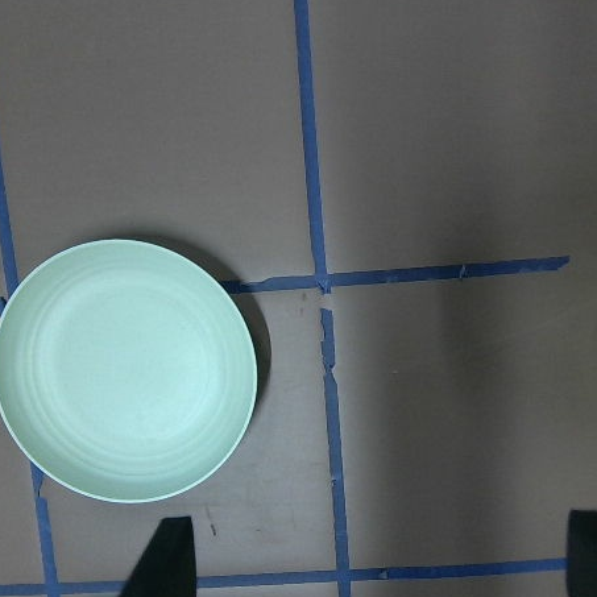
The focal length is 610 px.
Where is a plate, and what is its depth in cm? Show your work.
Location: (124, 369)
Endpoints: (124, 240), (124, 502)
Apparent span = 502 - 240 = 262 px
Real span ≈ 20.0 cm
Depth = focal length × real span / apparent span = 610 × 20.0 / 262 = 46.6 cm
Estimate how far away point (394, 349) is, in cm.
47.0
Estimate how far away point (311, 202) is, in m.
0.459
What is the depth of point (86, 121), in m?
0.459
